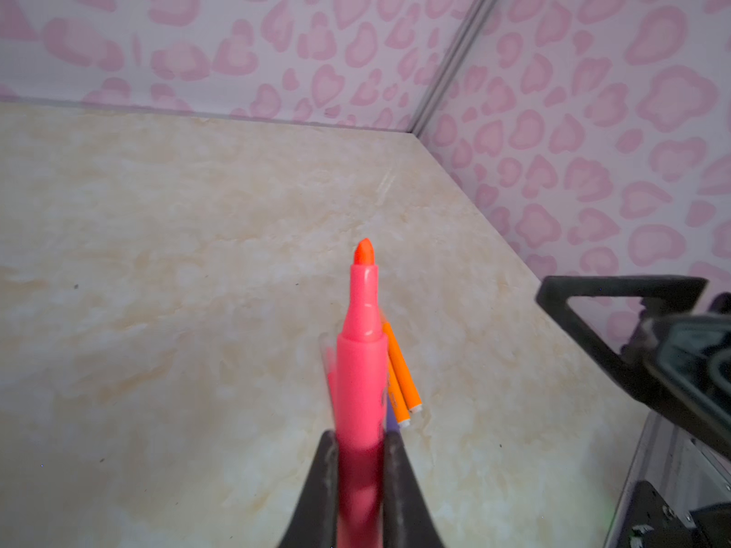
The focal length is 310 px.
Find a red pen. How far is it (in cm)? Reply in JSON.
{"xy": [362, 341], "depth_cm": 8.5}
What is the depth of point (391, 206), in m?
0.547
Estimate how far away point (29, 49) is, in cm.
35.2
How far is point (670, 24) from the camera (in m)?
0.462
